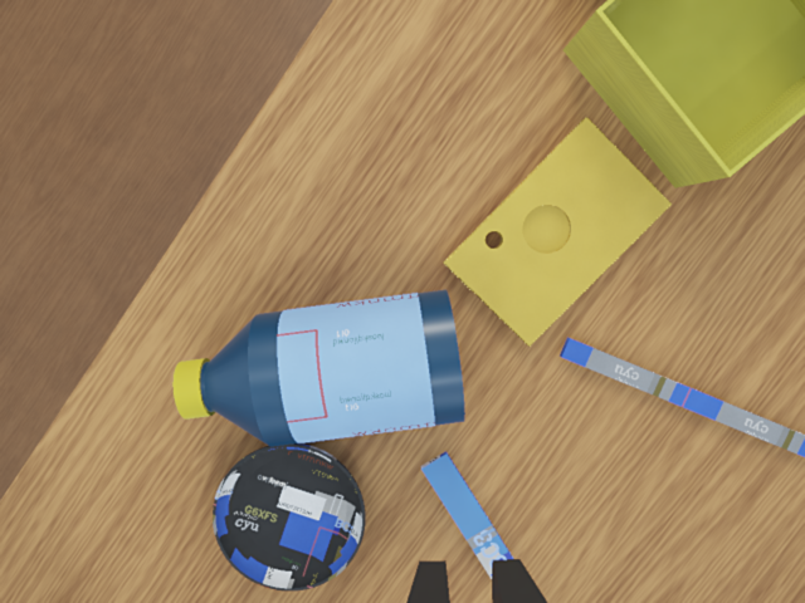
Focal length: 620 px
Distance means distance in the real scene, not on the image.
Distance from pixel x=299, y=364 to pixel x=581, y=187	0.180 m
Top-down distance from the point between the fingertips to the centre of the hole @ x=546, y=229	0.098 m
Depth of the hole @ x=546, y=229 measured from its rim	0.003 m
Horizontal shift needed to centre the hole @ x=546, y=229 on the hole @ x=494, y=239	0.030 m
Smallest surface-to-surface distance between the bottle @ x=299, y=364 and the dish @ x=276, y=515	0.011 m
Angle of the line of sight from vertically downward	5 deg
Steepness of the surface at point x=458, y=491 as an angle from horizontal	0 deg
